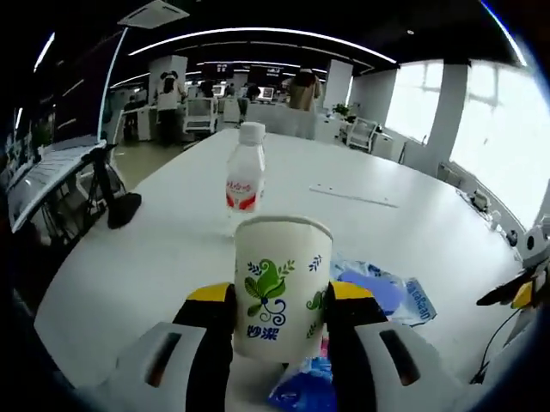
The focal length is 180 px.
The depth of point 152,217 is 28.8 cm.
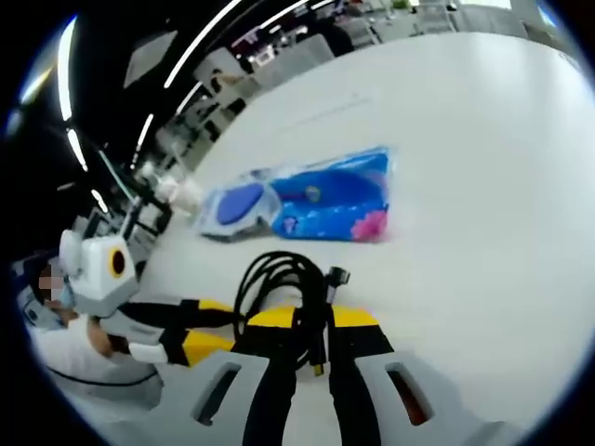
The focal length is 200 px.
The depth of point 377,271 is 14.0 cm.
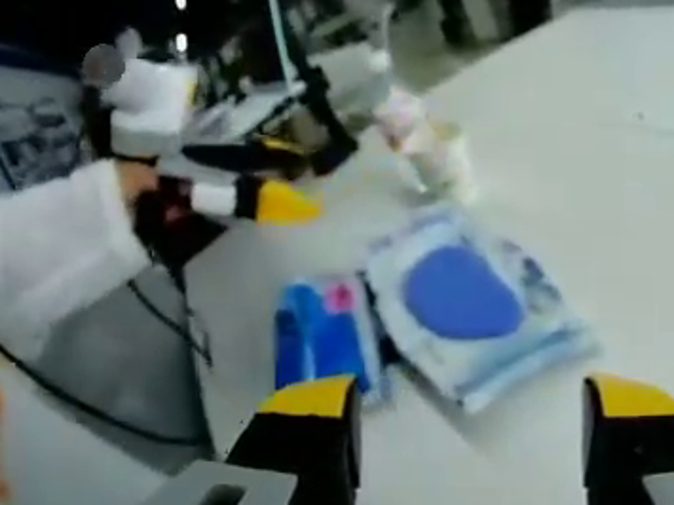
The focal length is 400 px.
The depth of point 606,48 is 55.2 cm.
